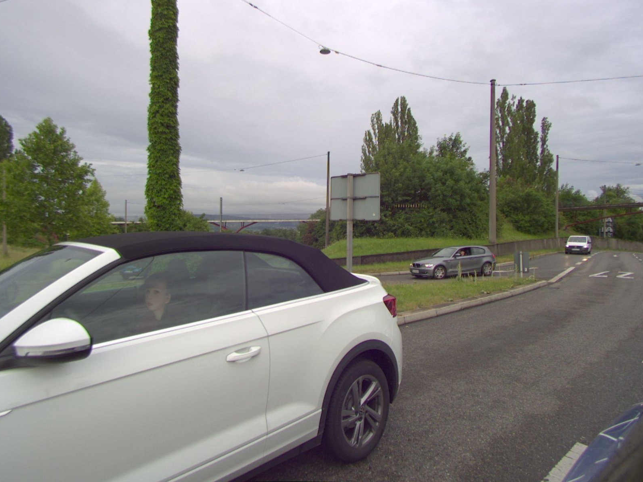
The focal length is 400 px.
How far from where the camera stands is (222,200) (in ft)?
51.2

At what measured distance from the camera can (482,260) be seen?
18974 mm

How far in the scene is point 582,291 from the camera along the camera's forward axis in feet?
41.5

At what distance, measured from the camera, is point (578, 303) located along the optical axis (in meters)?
9.87

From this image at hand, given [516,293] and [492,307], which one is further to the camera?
[516,293]

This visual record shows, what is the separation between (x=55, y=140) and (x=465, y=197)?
31675 millimetres

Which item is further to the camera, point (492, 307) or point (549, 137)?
point (549, 137)

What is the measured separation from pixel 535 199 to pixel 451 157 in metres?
16.6

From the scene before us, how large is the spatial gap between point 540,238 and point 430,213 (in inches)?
713

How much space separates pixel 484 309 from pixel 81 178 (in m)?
28.9

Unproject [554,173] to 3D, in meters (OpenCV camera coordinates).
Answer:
(36.99, -10.36, 66.54)

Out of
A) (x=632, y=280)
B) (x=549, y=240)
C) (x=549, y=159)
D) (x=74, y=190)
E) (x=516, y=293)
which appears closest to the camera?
(x=516, y=293)

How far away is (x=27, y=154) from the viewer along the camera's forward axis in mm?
27281

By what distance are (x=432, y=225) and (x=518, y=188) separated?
21089 mm

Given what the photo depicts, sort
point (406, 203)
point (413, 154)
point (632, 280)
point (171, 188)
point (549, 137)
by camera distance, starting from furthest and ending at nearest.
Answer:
point (549, 137), point (413, 154), point (406, 203), point (632, 280), point (171, 188)

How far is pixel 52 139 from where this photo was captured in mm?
27376

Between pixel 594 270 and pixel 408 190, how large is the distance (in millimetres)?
14987

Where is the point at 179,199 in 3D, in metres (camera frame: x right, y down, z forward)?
(-4.95, -1.40, 13.53)

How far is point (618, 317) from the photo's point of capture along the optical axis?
8.33 metres

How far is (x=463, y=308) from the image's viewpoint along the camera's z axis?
905 cm

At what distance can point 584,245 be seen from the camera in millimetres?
41805

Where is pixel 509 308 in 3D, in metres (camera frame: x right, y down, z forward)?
(4.08, 1.42, 9.06)

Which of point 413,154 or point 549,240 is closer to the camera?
point 413,154
